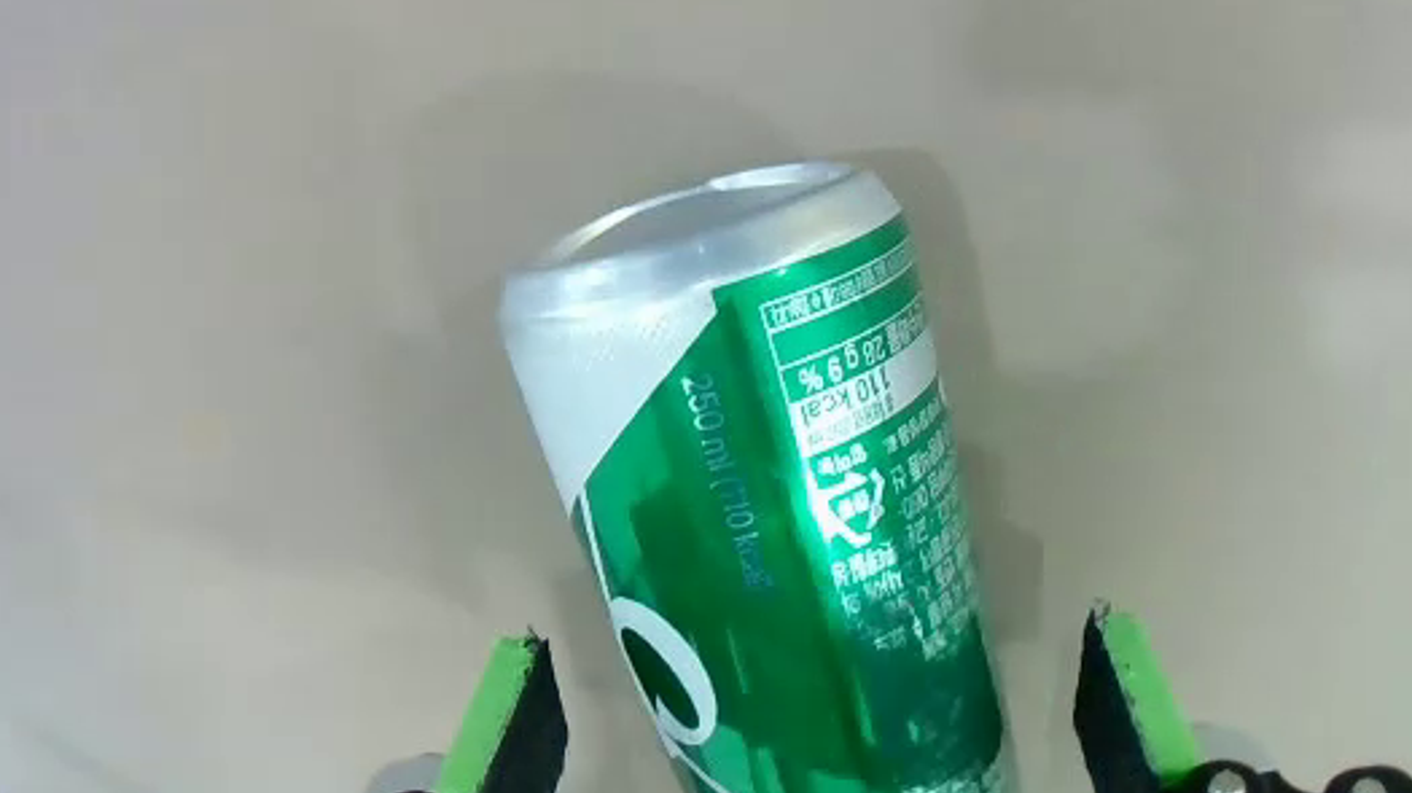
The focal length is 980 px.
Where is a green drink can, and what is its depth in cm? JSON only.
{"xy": [722, 348], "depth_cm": 10.2}
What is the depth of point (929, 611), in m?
0.12
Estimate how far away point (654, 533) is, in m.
0.11
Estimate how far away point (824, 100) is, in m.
0.14
